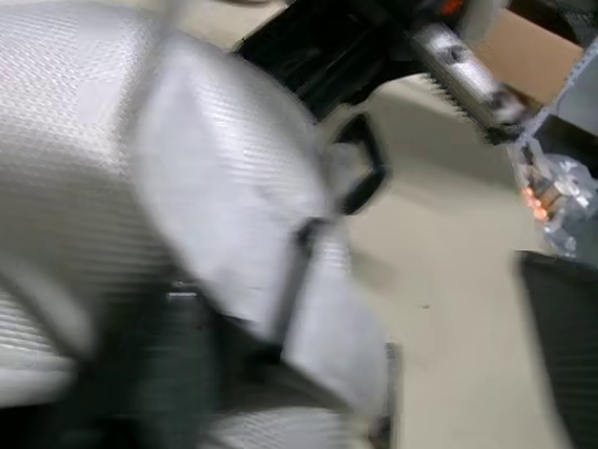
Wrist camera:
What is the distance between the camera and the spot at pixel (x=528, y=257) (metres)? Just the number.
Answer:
0.101
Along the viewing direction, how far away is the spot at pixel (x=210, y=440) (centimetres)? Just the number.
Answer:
7.9
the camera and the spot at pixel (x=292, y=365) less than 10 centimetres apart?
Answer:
Yes
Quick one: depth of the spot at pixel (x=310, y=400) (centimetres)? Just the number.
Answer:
8.7
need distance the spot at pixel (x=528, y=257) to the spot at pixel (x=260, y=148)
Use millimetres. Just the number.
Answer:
58
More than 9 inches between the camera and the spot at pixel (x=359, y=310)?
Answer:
No
